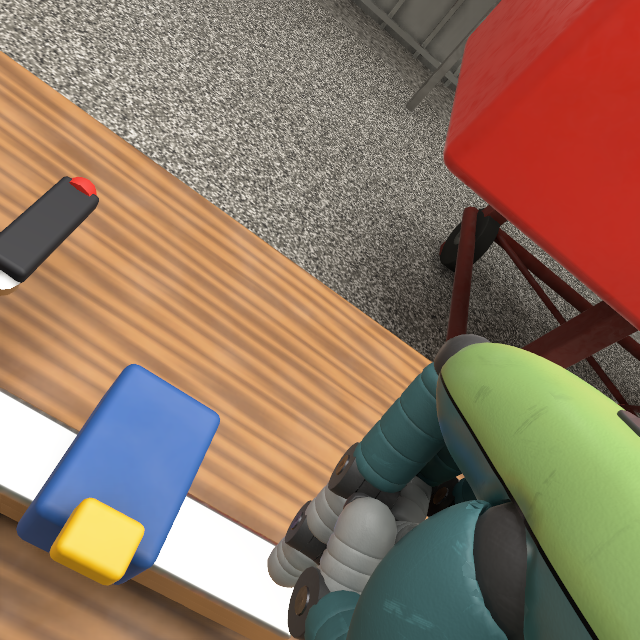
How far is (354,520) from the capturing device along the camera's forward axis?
5.64 inches

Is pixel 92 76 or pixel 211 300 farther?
pixel 92 76

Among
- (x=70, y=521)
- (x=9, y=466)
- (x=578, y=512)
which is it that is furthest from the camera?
(x=9, y=466)

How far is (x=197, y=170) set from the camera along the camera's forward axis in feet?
5.540

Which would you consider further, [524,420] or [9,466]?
[9,466]

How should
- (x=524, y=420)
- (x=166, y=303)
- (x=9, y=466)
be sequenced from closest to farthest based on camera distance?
1. (x=524, y=420)
2. (x=9, y=466)
3. (x=166, y=303)

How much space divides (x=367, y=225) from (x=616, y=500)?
2.014 metres

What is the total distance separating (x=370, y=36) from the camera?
9.779ft

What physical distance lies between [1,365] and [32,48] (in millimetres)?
1517

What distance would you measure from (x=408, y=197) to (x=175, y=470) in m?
2.172

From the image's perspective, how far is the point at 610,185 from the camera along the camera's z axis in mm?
877

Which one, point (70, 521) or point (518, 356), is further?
point (70, 521)

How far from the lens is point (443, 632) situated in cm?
8.9

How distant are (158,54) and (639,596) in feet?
6.844

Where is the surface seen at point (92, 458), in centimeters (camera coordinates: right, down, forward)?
(-10.5, 6.4, 26.6)

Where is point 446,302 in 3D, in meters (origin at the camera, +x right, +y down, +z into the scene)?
(0.462, -0.064, 2.097)

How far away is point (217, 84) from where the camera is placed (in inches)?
77.59

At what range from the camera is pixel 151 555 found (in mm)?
260

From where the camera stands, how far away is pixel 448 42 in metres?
3.111

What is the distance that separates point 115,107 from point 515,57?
116.3 centimetres

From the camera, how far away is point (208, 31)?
2110 millimetres

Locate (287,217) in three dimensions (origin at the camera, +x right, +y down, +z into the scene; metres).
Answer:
(-0.103, -0.325, 1.818)

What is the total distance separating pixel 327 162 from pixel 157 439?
6.374 ft
